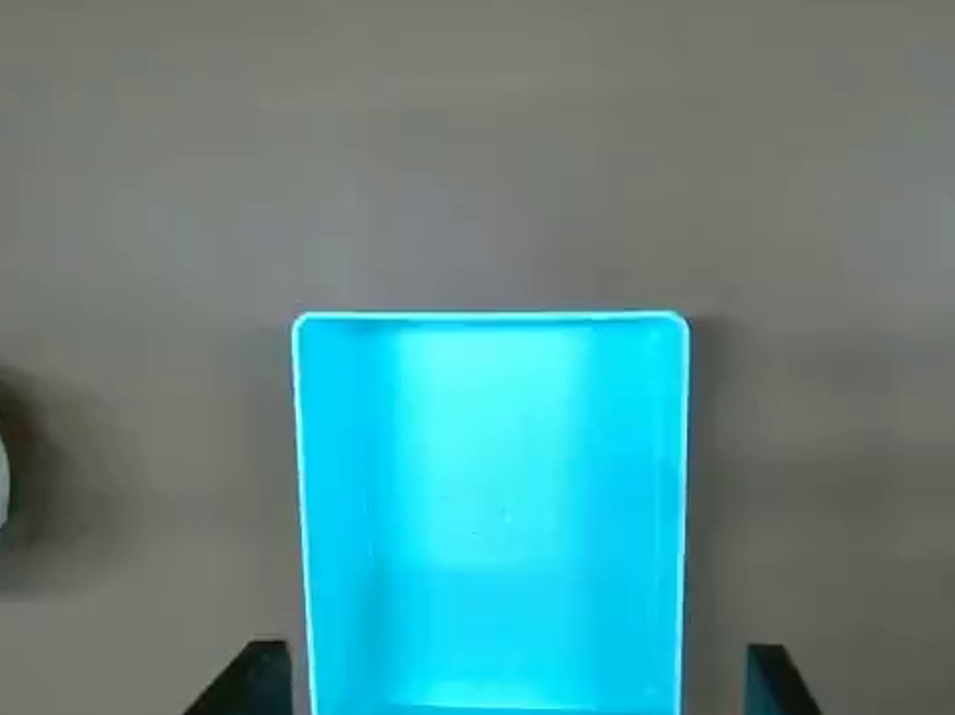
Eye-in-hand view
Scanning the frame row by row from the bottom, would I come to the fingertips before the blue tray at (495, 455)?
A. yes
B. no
A
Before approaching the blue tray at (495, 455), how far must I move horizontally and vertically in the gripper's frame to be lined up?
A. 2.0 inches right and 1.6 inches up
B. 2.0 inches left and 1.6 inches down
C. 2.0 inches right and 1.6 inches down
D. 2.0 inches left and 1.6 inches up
B
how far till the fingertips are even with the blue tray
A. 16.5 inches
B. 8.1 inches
A
